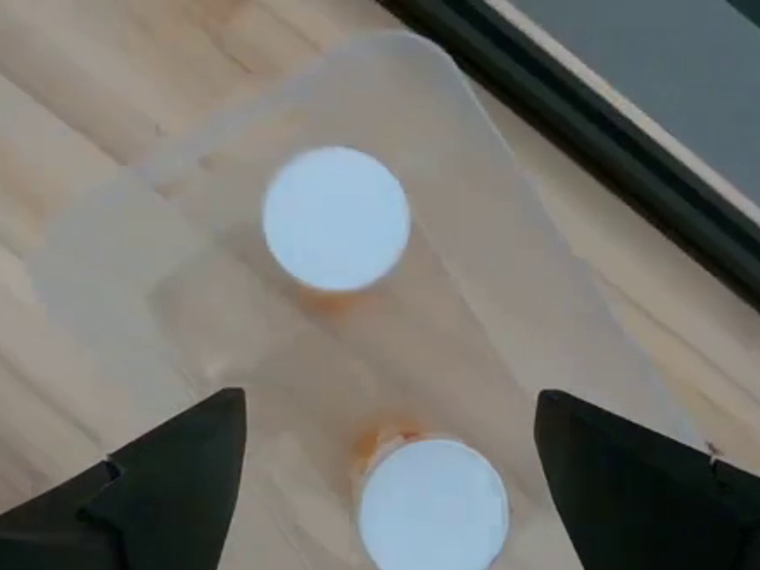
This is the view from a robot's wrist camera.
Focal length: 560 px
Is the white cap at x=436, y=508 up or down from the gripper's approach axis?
down
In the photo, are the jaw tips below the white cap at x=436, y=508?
nope
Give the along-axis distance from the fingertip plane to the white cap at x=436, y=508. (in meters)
about 0.038 meters
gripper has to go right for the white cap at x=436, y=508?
yep
